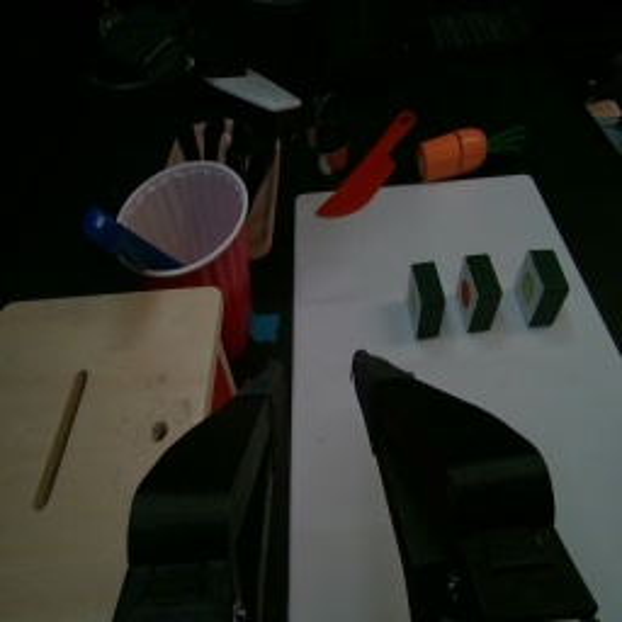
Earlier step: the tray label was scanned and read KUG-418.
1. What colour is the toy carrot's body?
Orange
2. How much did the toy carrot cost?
Can't tell from the photo
3. Please tell me the depth of the spot @ (110, 236) as seen from the camera. [metres] Answer in JSON.
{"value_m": 0.196}
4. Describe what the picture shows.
A dark gripper reaches over a white board with three small green-sided blocks, with a red toy knife and a toy carrot at its far end and a red cup and a wooden board to the left.
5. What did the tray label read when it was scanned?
KUG-418
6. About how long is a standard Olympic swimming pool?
50 metres
7. How far back from the lens is pixel (161, 183) (metres)? Answer in JSON.
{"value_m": 0.291}
8. I wonder if pixel (598, 518) is further away from the camera than pixel (496, 83). Answer in JSON.
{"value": false}
9. Next, the distance between pixel (598, 518) and the spot @ (110, 236). [metres] Answer in JSON.
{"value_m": 0.312}
